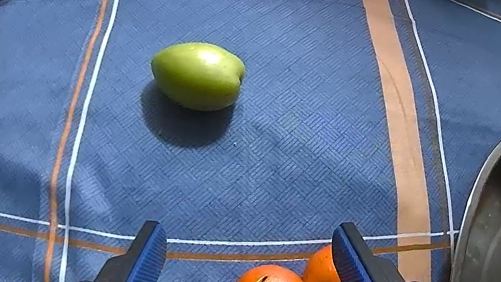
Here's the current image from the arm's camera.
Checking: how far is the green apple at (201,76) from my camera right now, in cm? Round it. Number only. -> 16
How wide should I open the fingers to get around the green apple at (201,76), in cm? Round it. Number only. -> 5
